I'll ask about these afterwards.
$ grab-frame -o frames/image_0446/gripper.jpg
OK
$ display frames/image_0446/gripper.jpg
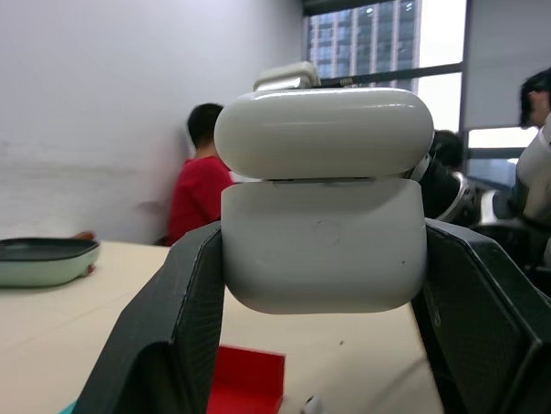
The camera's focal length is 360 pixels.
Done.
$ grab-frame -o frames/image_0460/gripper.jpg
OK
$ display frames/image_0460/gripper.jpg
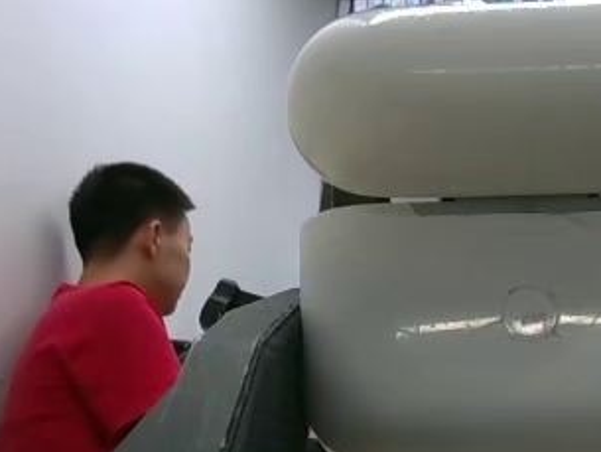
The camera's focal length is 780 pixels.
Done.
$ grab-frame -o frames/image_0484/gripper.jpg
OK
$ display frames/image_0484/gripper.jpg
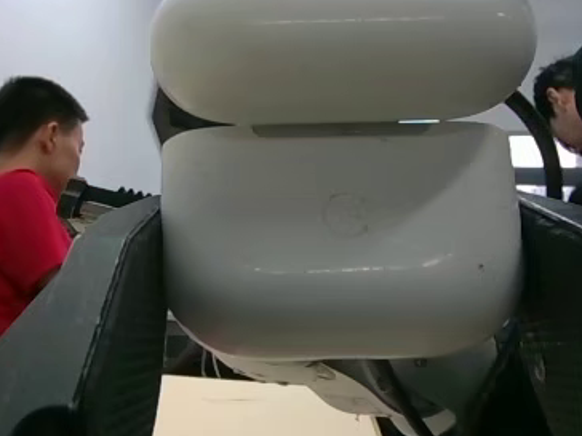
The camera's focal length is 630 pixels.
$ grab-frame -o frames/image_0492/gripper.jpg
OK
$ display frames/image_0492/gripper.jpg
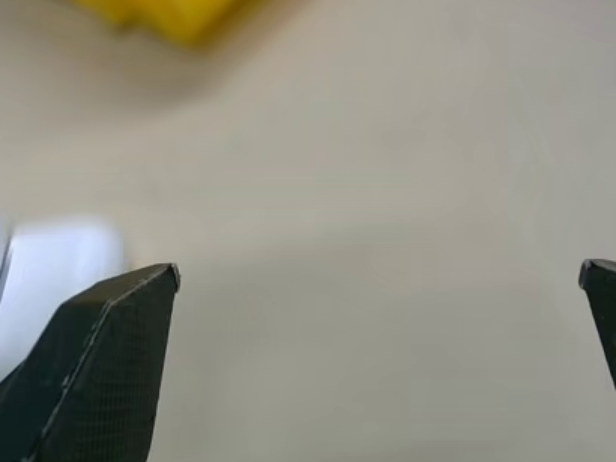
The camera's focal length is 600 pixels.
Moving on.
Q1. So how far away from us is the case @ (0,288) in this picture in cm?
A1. 15

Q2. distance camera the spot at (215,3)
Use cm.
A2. 23

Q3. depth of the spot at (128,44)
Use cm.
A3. 26

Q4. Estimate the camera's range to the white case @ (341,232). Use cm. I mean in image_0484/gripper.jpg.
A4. 9

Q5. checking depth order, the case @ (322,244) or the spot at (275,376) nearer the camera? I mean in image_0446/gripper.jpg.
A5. case @ (322,244)

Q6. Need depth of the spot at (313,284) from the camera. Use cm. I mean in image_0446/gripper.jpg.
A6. 9

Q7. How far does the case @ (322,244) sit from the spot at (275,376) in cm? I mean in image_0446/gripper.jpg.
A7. 23

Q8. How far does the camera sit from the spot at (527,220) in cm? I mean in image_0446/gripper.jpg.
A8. 31

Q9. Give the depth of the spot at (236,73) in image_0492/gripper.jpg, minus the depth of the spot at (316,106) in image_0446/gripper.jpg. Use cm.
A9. 16

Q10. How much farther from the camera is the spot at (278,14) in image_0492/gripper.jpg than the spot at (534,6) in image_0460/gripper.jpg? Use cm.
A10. 18

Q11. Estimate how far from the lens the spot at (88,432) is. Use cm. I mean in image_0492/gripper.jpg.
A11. 6

